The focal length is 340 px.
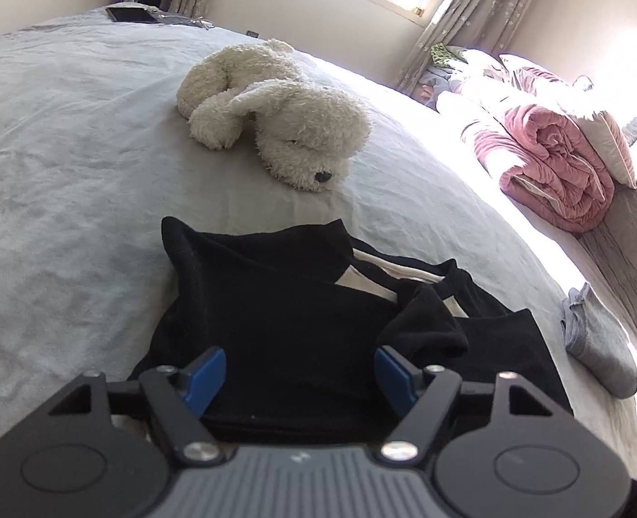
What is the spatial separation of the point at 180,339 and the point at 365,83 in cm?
119.8

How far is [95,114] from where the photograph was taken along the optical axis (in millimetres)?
316

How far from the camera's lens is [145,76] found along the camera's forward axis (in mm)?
455

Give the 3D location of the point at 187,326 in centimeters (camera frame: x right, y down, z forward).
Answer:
(-7.0, 3.6, 17.0)

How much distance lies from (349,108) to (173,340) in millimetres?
287

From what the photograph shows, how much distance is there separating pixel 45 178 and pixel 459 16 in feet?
7.874

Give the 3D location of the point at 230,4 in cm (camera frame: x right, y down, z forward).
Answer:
(-55.9, -173.9, 176.6)

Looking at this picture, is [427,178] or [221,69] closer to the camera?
[221,69]

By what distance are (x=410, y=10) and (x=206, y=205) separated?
2403 millimetres

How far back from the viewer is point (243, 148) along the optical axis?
37.6cm

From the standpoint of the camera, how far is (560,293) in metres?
0.509

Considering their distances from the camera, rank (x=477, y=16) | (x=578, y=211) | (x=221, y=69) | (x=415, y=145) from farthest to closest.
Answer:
(x=477, y=16) > (x=578, y=211) > (x=415, y=145) > (x=221, y=69)

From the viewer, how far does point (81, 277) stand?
0.179 meters

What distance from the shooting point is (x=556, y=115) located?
721mm

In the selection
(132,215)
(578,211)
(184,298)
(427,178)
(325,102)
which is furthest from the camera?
(578,211)

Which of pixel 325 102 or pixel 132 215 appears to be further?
pixel 325 102

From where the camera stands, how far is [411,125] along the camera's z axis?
880mm

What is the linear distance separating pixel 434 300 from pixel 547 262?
20.80 inches

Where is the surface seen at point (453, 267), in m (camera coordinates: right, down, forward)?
(0.150, 0.008, 0.357)

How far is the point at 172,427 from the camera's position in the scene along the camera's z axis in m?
0.064

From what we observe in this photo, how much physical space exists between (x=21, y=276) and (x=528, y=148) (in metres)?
1.064

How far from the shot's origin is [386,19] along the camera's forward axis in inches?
72.99

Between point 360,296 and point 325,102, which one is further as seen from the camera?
point 325,102
